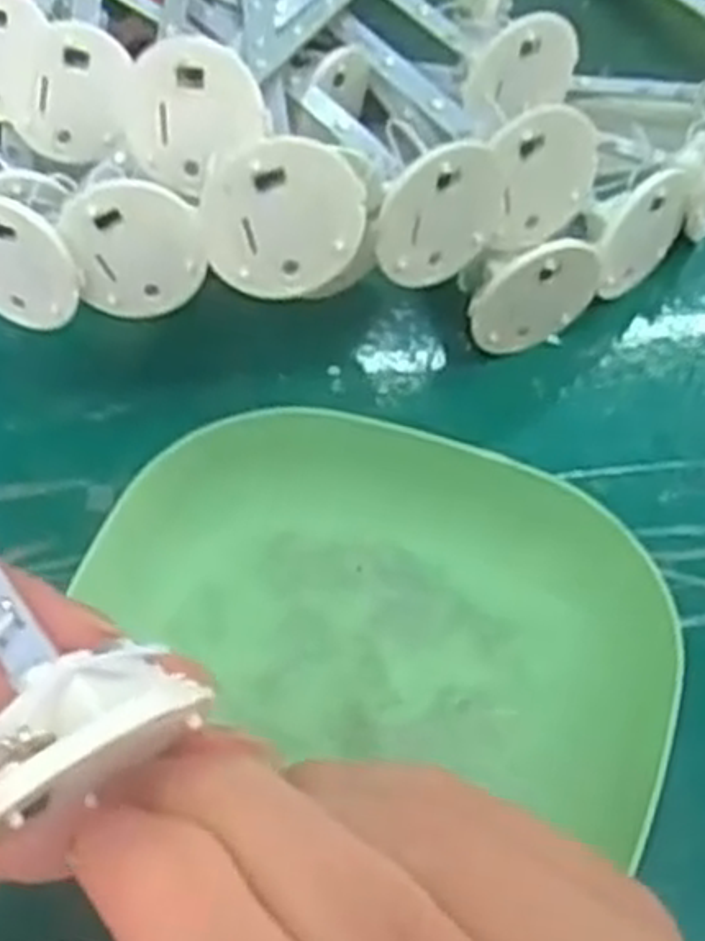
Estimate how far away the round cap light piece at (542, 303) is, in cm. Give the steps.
Edges: (469, 325), (600, 266)
Actual span ≈ 4.2 cm
Span in the image = √((600 - 469)² + (325 - 266)²) = 144 px
Focal length ≈ 1160 px
Depth = focal length · actual span / span in the image = 1160 · 4.2 / 144 = 33.8 cm
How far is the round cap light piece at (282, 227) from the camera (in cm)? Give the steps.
Edges: (199, 214), (366, 214)
Actual span ≈ 4.0 cm
Span in the image = 366 - 199 = 167 px
Depth = focal length · actual span / span in the image = 1160 · 4.0 / 167 = 27.8 cm
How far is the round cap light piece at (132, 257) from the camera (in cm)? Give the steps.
Edges: (62, 236), (202, 237)
Actual span ≈ 3.6 cm
Span in the image = √((202 - 62)² + (237 - 236)²) = 140 px
Depth = focal length · actual span / span in the image = 1160 · 3.6 / 140 = 29.8 cm
